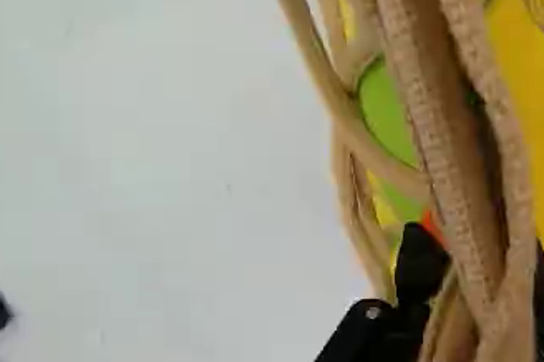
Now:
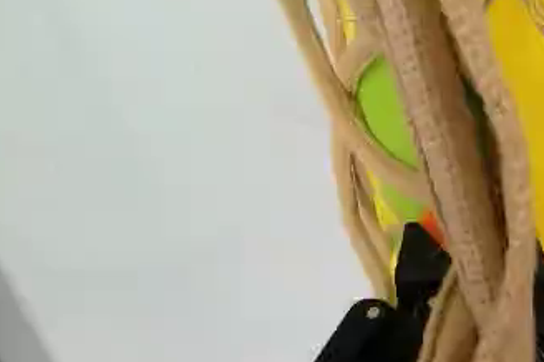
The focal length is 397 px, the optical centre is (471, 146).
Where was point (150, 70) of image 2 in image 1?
[176, 196]
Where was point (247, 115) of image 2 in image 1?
[297, 222]
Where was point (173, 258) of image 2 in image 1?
out of view
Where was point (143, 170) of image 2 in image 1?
[193, 309]
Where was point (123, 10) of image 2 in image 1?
[132, 135]
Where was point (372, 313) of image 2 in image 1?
on the gripper
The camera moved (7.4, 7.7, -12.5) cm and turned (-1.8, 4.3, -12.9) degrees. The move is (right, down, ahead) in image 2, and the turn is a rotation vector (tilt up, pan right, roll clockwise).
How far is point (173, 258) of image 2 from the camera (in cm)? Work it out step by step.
In image 1: out of view, so can't triangulate
Depth ≈ 69.0 cm
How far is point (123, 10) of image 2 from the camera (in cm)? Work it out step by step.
In image 1: (132, 135)
Lens distortion: too large to triangulate
Depth ≈ 59.3 cm
